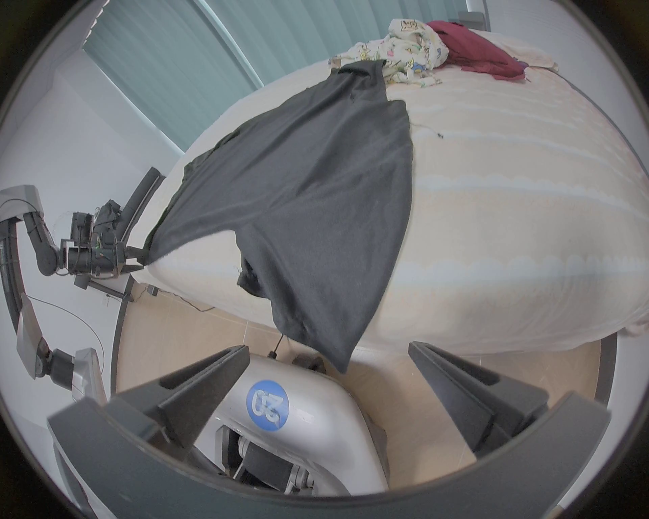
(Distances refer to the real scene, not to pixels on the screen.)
- est. distance point (226, 219) to point (439, 166): 9.8 inches
- camera range gap point (193, 284) over point (439, 166): 4.3 inches
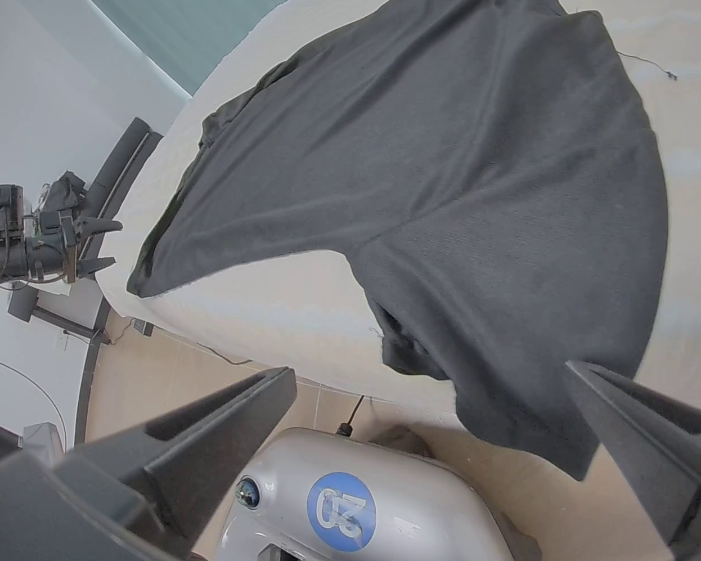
- est. distance point (405, 102) to point (607, 102): 6.2 inches
- camera range gap point (187, 117) over point (607, 102): 28.0 inches
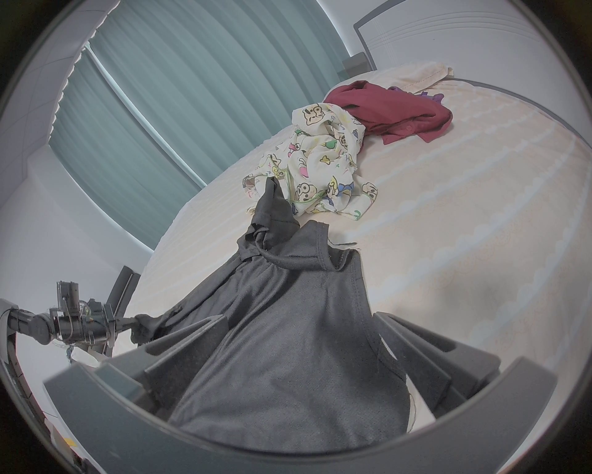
- est. distance point (217, 126) to point (278, 257): 60.1 inches
- camera range gap point (217, 126) over point (270, 207): 37.1 inches
